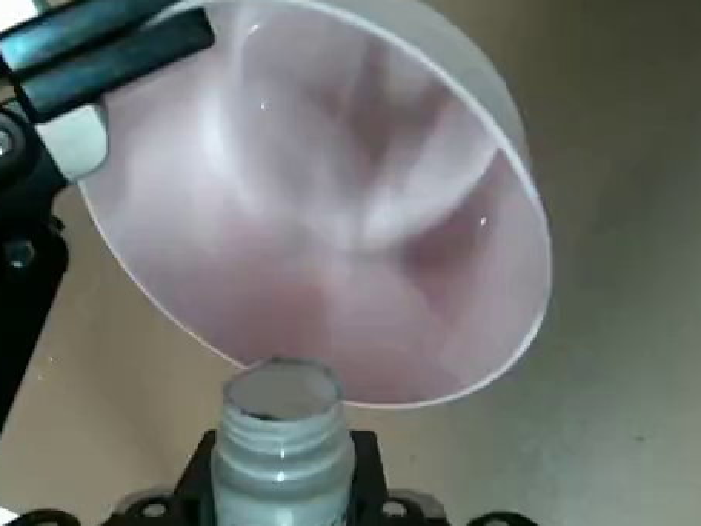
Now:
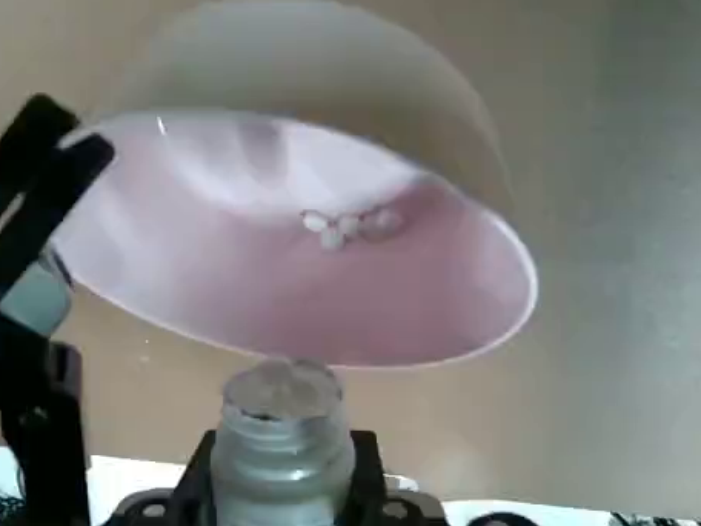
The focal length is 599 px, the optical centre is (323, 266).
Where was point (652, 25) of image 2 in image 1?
[627, 212]
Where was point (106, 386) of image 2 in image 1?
out of view
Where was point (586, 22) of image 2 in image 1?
[574, 190]
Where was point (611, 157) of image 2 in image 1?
[562, 318]
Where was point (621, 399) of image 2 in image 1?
out of view
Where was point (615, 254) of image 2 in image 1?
[540, 414]
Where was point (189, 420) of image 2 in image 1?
[53, 465]
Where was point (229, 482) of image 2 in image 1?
moved
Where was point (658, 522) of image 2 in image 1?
out of view
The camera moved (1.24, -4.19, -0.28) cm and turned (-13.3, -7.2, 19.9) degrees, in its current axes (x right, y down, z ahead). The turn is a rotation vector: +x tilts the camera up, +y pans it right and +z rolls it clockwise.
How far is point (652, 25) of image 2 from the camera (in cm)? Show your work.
In image 1: (627, 212)
Lens distortion: small
With the camera's turn undone = (627, 212) rotated by (13.3, 7.2, -19.9) degrees = (686, -75)
Disparity in y = -75 - 25 = -100 px
Pixels from centre = -75 - 266 = -341 px
Depth = (focal length · move down - pixels from centre · move ahead) / disparity = (599 · (-4.19) - (-341) · (-0.28)) / (-100) = (-2509.81 - 95.48) / (-100) = -2605.29 / (-100) = 26.1 cm
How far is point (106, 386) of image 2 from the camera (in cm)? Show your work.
In image 1: out of view, so can't triangulate
Depth by eye ≈ 57.4 cm
